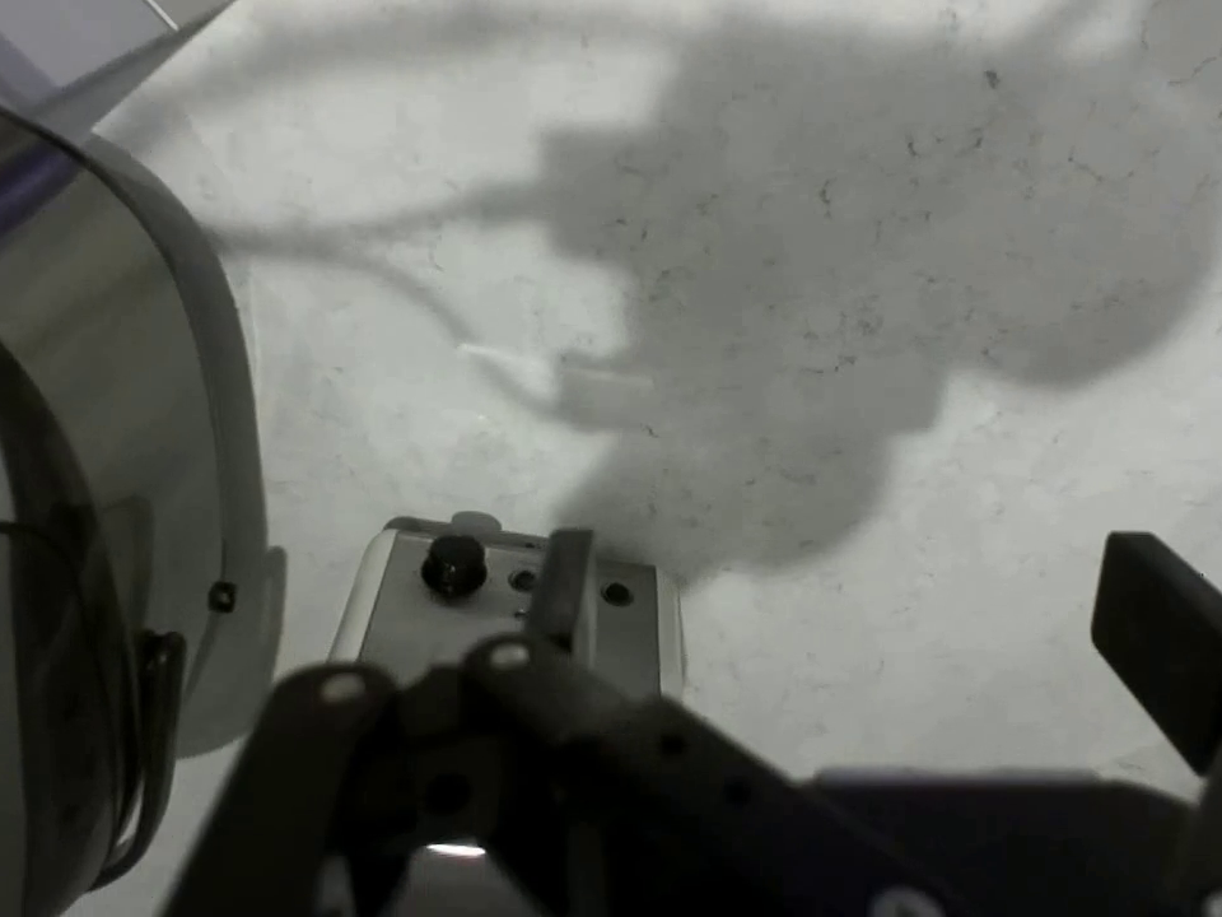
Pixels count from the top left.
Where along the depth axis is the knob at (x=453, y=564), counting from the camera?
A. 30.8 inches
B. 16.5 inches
B. 16.5 inches
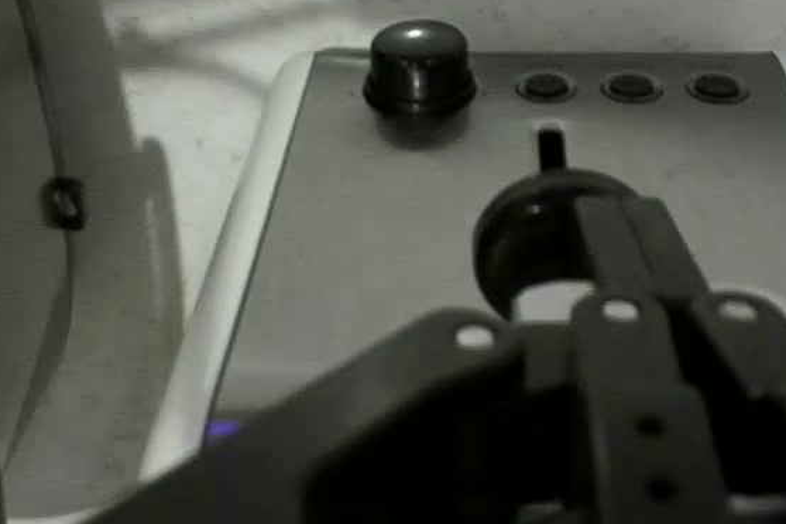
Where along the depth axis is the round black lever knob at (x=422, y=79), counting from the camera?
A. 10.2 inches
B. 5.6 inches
A. 10.2 inches
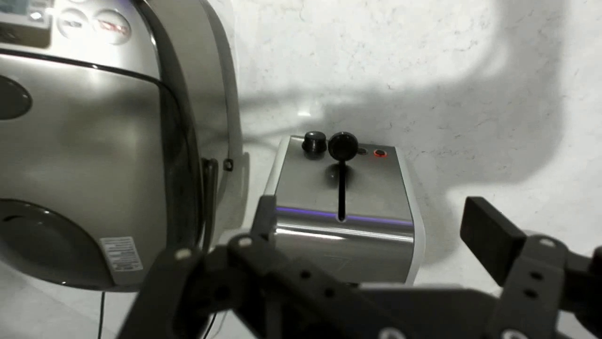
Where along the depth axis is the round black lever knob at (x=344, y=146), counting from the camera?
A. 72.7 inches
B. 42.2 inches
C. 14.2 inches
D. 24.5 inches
C. 14.2 inches
